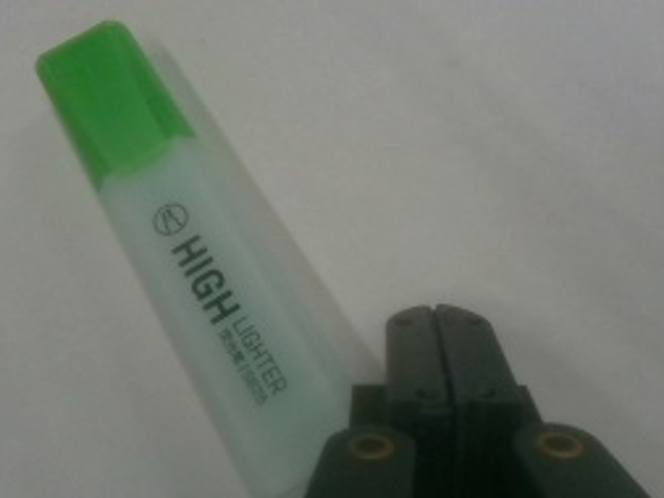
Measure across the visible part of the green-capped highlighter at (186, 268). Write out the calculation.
True size ≈ 2.7 cm
Opposite edges: (145, 290), (259, 231)
Apparent size = √((259 - 145)² + (290 - 231)²) = 128 px
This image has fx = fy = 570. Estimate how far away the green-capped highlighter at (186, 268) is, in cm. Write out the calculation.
Depth = focal length · true size / apparent size = 570 · 2.7 / 128 = 12.0 cm
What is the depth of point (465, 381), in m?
0.08
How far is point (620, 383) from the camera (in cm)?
11.3
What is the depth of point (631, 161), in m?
0.13
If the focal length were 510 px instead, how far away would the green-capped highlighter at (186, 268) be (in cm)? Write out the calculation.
Depth = focal length · true size / apparent size = 510 · 2.7 / 128 = 10.8 cm
